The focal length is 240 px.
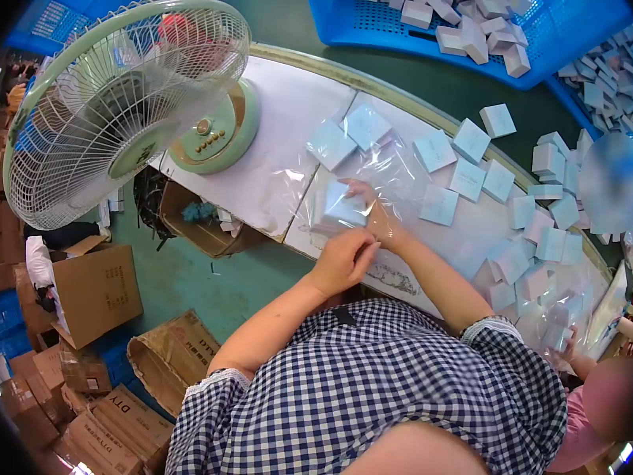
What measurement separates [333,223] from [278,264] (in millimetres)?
1017

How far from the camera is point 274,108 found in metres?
0.511

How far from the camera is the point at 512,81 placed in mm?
377

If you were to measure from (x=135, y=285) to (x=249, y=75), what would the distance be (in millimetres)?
1810

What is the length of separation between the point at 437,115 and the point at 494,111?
0.497ft

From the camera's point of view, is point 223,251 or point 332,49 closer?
point 332,49

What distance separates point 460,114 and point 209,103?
58.8 cm

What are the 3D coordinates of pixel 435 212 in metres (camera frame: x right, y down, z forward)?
(0.249, -0.052, 0.467)

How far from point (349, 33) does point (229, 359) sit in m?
0.717

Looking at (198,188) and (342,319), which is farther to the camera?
(198,188)

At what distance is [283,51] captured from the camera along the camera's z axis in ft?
1.615

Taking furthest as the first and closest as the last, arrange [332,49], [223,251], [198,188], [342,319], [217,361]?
[223,251] > [198,188] > [332,49] > [342,319] > [217,361]

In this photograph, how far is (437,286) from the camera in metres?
0.361

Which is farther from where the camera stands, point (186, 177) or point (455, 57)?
point (186, 177)

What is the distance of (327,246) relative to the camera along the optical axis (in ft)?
1.208

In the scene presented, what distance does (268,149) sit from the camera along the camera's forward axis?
0.528m

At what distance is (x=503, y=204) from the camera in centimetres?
43.9

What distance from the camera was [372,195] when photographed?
416 millimetres

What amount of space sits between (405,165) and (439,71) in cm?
26.2

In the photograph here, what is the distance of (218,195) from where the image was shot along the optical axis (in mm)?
572

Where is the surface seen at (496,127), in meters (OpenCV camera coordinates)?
(0.411, -0.252, 0.405)

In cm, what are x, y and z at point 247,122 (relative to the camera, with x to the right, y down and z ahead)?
(-15.8, -25.6, 49.2)

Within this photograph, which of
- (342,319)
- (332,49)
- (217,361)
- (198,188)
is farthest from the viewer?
(198,188)
